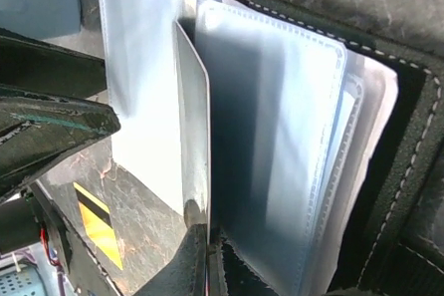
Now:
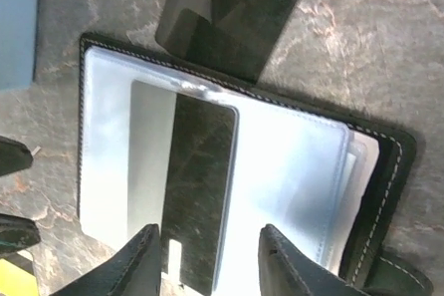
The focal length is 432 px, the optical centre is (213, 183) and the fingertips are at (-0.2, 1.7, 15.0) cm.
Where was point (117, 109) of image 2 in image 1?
[128, 23]
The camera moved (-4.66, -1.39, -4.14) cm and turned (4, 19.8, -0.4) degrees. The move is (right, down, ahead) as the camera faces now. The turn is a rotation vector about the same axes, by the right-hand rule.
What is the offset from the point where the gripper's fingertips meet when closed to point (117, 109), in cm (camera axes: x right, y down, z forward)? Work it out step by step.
In image 1: (128, 23)
Lens distortion: small
With the camera's turn undone = (128, 23) rotated by (-4, -19.8, 0.4) degrees = (-40, 36)
Shift in x = -40 − 117 = -157 px
Pixels from centre = -40 − 213 = -253 px
Depth = (focal length × move right − pixels from centre × move ahead) ÷ shift = (432 × (-4.66) − (-253) × (-4.14)) ÷ (-157) = (-2013.12 − 1047.42) ÷ (-157) = -3060.54 ÷ (-157) = 19.5 cm
Right of the camera = (x − centre x) × depth ÷ focal length = (117 − 213) × 19.5 ÷ 432 = -4.3 cm
Down from the camera = (y − centre y) × depth ÷ focal length = (109 − 183) × 19.5 ÷ 432 = -3.3 cm
Offset = (right, down, depth) − fingertips = (-4.3, -3.3, 19.5) − (-0.2, 1.7, 15.0) = (-4.1, -5.0, 4.5) cm
Would closing now pinch that exact spot? no
